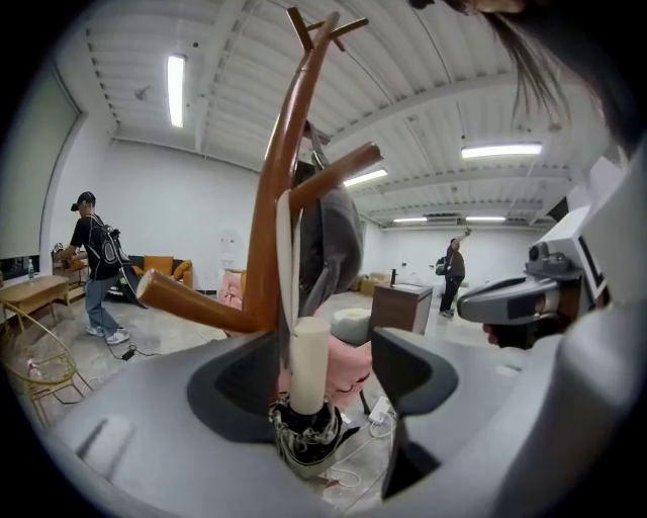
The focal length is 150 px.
<question>Which has the larger depth value, the spot at pixel (207, 191) or the spot at pixel (255, 122)?</question>
<answer>The spot at pixel (207, 191).</answer>
<question>Work out how far the spot at pixel (215, 306) is from the camera's viewpoint. Answer in centimetres. Roughly is fine. Spell it out.</question>
<answer>Nine centimetres.</answer>
<question>Which is nearest the camera out of the spot at pixel (204, 250) and the spot at pixel (452, 193)?</question>
<answer>The spot at pixel (204, 250).</answer>
<question>Guess how far the spot at pixel (427, 330) is from the lens. Answer in centimetres. Roughly is fine. Spell it out.</question>
<answer>One hundred ninety-nine centimetres.</answer>
<question>What distance is the spot at pixel (237, 233) from the camera at, in centimetres? Roughly is fine. Spell it out.</question>
<answer>Two hundred seventy-three centimetres.</answer>
